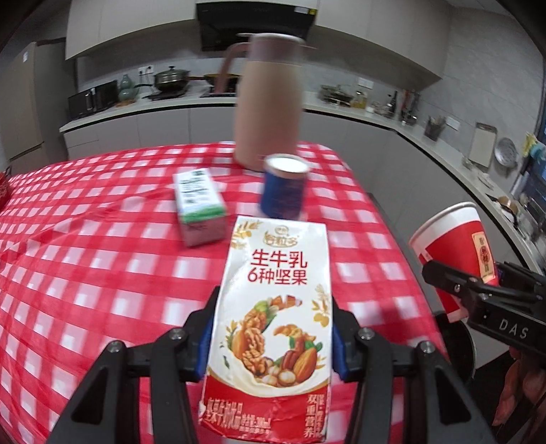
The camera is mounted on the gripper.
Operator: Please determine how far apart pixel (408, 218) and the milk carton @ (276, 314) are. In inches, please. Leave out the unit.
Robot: 68.0
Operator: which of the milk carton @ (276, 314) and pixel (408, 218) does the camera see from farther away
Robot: pixel (408, 218)
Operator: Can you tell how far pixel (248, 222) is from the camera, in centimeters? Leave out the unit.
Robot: 12.2
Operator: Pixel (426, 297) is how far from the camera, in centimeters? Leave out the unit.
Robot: 120.2
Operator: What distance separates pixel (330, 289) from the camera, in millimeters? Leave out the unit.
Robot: 100
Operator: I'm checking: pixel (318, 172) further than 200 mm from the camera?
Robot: Yes
